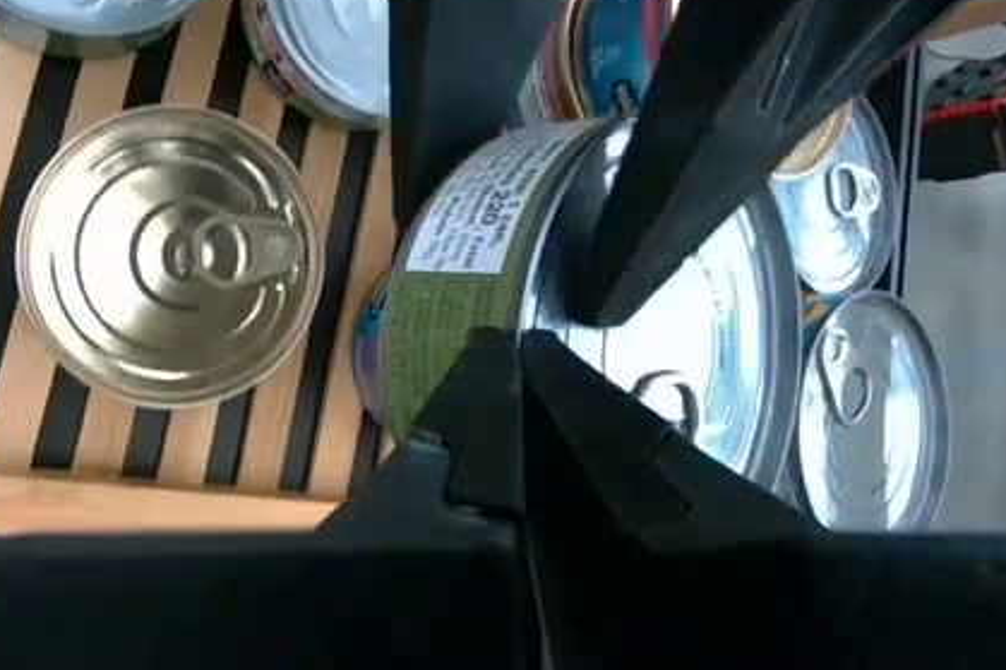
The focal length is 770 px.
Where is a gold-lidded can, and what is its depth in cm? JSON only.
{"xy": [164, 255], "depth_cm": 23.1}
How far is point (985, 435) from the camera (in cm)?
213.0
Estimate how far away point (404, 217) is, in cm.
16.4
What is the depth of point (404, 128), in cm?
15.7
